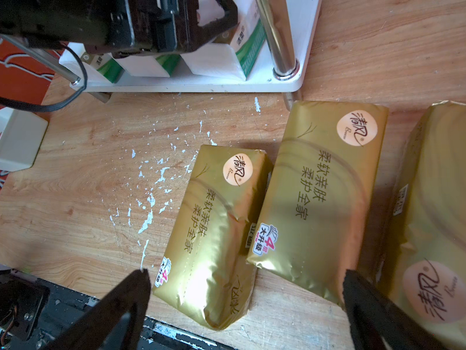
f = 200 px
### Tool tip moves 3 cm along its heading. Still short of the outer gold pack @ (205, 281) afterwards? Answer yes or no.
Yes.

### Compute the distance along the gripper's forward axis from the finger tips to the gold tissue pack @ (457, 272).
Estimated 1.8 cm.

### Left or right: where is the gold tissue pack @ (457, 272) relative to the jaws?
Right, no doubt.

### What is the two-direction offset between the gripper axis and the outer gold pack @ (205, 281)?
You'd move 3.9 cm left and 6.9 cm down.

